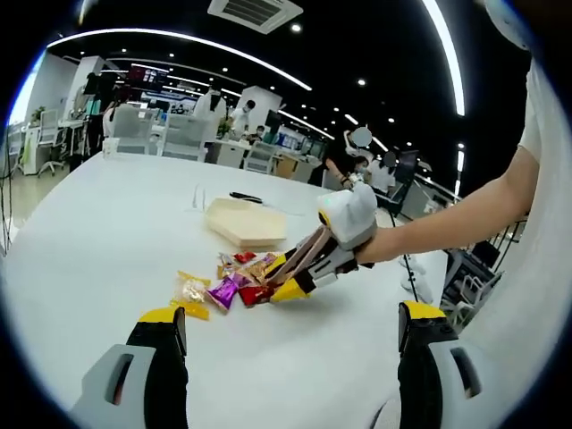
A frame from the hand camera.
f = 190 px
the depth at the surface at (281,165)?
4.547 metres.
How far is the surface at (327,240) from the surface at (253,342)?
0.175 metres.
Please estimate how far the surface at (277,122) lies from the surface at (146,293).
4.138 metres.
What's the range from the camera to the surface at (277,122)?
3.710 metres.
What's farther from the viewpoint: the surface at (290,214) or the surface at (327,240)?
The surface at (290,214).
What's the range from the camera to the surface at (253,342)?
0.200 metres.
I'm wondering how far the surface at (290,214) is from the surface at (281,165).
4.068 metres.
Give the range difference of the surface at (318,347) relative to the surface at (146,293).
0.034 metres.
